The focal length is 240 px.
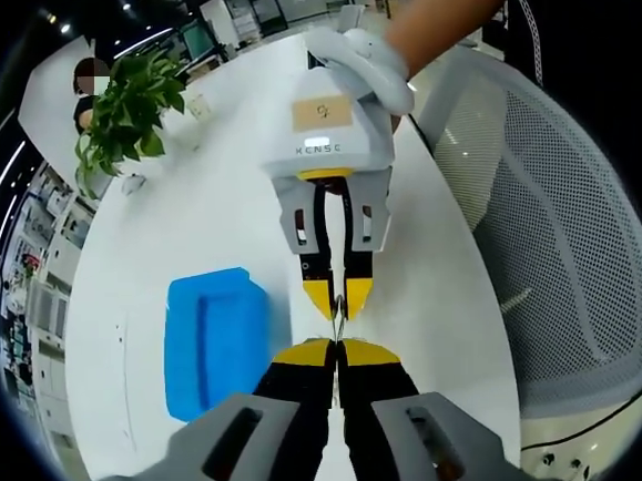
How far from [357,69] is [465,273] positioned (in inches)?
8.43

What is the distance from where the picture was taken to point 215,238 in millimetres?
330

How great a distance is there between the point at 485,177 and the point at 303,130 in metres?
0.28

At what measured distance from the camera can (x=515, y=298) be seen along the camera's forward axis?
0.654ft

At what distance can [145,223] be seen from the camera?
430 mm

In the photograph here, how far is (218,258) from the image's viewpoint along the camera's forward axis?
12.19 inches

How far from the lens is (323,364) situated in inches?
3.36

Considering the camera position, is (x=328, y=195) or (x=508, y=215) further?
(x=328, y=195)

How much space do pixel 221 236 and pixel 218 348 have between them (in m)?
0.16

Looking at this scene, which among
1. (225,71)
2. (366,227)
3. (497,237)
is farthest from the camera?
(225,71)

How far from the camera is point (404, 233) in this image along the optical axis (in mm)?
250

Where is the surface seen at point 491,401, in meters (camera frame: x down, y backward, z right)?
(0.156, -0.137, 0.158)

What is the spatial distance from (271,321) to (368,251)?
142 millimetres

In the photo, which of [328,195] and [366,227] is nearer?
[366,227]

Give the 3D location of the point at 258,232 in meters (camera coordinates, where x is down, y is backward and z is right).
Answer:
(-0.011, -0.311, -0.084)

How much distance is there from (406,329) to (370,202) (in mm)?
128

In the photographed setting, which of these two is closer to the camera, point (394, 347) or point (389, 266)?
point (394, 347)

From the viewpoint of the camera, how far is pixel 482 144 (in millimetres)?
234

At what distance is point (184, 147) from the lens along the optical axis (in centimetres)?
54.8

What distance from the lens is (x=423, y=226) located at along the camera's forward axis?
24.7 cm

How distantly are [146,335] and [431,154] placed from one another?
1.803ft

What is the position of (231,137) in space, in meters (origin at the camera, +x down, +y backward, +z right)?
(-0.233, -0.475, -0.210)

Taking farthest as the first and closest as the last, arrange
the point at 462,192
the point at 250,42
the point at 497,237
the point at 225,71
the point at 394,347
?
1. the point at 250,42
2. the point at 225,71
3. the point at 462,192
4. the point at 497,237
5. the point at 394,347
